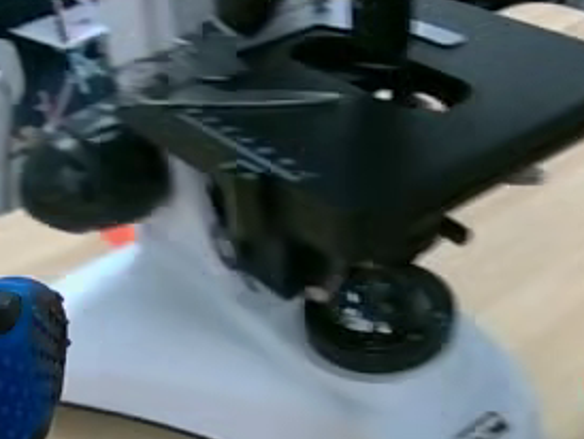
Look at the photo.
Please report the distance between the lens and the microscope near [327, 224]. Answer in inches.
The microscope near [327, 224] sits about 9.5 inches away.
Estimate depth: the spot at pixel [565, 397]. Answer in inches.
Looks like 16.2 inches.
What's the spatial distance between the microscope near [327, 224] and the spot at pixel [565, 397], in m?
Somewhere around 0.230 meters.
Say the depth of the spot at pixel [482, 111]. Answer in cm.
The depth is 27.9 centimeters.
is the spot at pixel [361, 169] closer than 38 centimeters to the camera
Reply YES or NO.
YES
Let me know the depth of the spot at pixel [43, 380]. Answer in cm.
11.3 centimeters or so.
